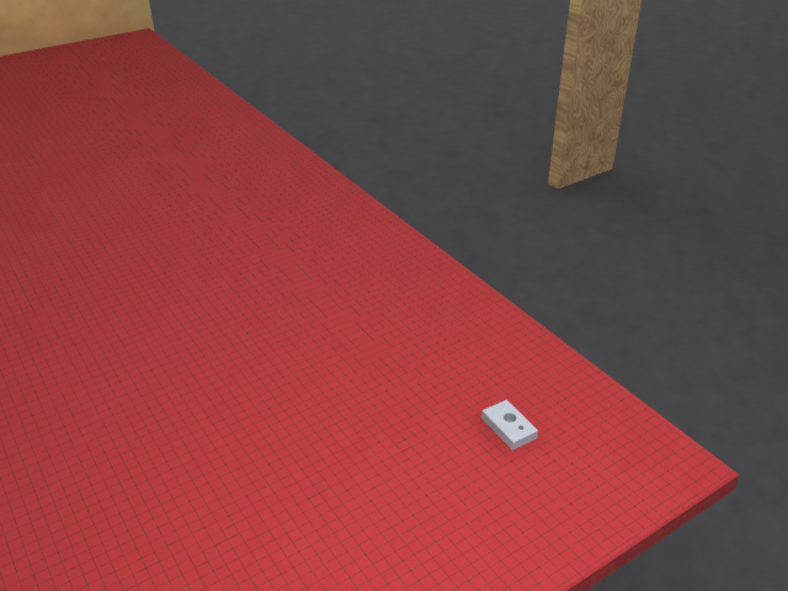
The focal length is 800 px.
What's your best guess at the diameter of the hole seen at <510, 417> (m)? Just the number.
0.016
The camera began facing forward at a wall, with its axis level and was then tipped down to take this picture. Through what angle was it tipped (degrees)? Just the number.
36
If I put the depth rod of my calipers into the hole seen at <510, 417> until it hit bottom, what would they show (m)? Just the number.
0.012
